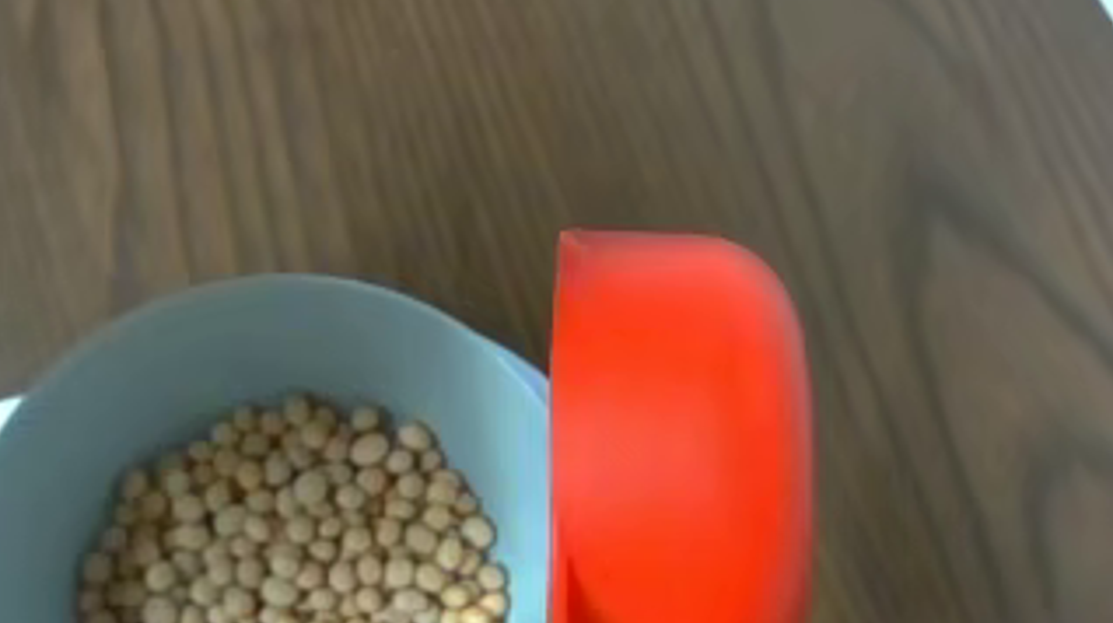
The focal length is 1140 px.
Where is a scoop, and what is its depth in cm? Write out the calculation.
Pixel: (680, 372)
Endpoints: (552, 512), (811, 515)
Size in the image = √((811 − 552)² + (515 − 512)²) = 259 px
Physical size ≈ 2.7 cm
Distance = focal length × physical size / size in the image = 1140 × 2.7 / 259 = 11.9 cm
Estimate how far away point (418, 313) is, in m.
0.234
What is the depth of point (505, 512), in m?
0.255
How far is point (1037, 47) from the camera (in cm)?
39.0
